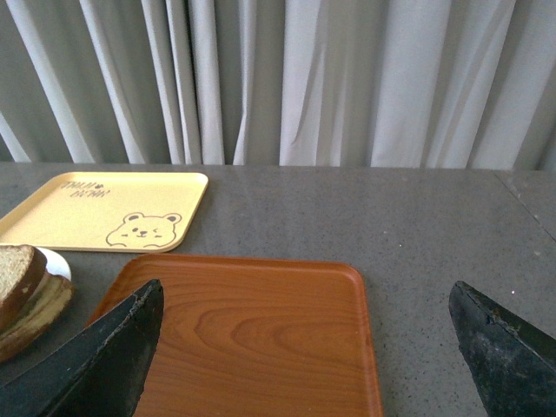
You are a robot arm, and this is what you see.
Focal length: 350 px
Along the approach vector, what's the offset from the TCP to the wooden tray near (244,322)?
About 7.7 in.
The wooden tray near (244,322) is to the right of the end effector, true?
No.
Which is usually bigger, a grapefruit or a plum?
A grapefruit.
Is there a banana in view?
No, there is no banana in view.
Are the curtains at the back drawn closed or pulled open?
They are drawn closed across the back.
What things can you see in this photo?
There is a brown tray, a pale yellow board or tray with a bear drawing, some bread on a white plate, a grey tabletop, curtains and two dark gripper fingers.
